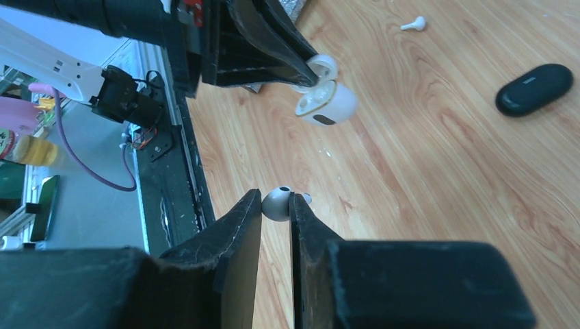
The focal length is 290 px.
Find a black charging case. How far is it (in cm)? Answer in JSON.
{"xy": [544, 83], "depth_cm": 28.8}
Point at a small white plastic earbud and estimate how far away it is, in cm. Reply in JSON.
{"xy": [419, 23], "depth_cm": 38.2}
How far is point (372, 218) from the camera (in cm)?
35.7
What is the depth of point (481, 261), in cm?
3.4
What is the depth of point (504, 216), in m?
0.29
